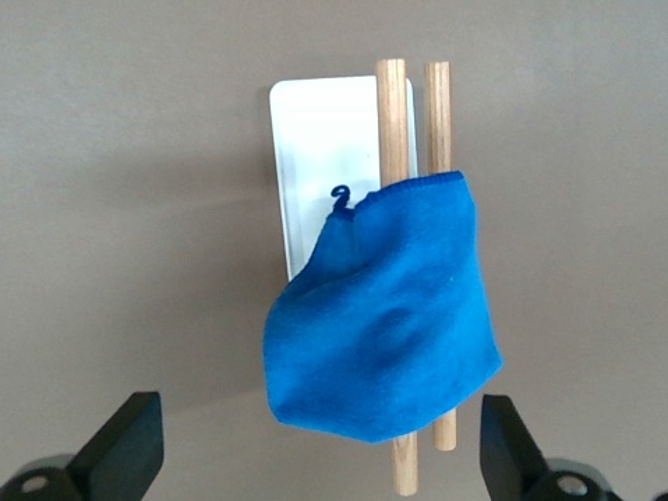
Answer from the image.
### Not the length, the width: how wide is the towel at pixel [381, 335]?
The towel at pixel [381, 335]: about 122 mm.

